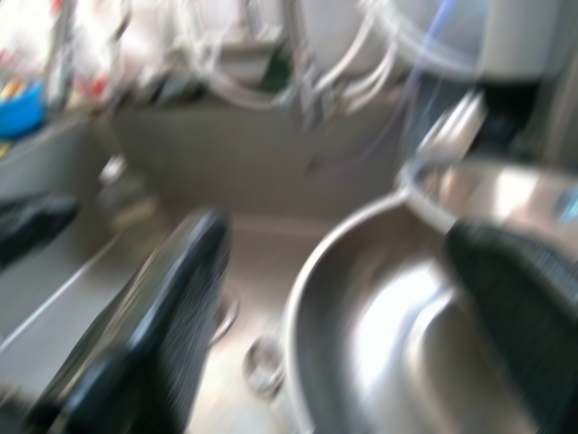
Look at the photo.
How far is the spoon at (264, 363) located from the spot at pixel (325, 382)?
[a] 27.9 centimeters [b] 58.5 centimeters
a
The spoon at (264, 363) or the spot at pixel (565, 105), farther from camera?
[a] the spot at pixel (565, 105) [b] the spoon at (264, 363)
b
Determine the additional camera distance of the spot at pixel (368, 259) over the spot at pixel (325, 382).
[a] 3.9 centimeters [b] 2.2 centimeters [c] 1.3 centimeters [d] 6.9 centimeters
a
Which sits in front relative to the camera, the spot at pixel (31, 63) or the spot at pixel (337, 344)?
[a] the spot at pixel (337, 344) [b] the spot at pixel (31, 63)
a
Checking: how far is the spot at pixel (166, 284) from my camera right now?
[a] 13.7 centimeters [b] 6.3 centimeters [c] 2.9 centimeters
b
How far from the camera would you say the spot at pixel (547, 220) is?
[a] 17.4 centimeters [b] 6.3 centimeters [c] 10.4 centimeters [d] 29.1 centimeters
a
